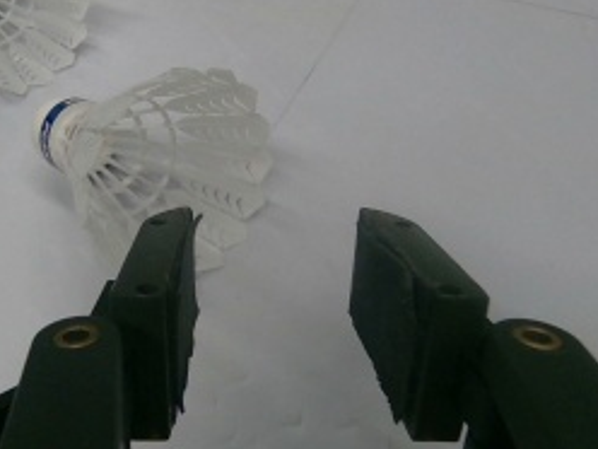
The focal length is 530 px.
Operator: Next: the point at (10, 346) or the point at (411, 273), which is closer to the camera?
Robot: the point at (411, 273)
Operator: depth check: the point at (529, 240) beyond the point at (138, 73)?
Robot: no
Operator: Compute the depth of the point at (143, 27) in camera coordinates. A rough figure will do.
Robot: 22 cm
Operator: Let me check the distance from the point at (529, 240) to the point at (411, 273). A rough figure will do.
Robot: 9 cm
Operator: From the camera, how far is the point at (466, 47)? A rough figure will do.
Robot: 21 cm
Operator: Determine the distance from the point at (143, 27) to the point at (138, 73). A rough figure will do.
Robot: 3 cm
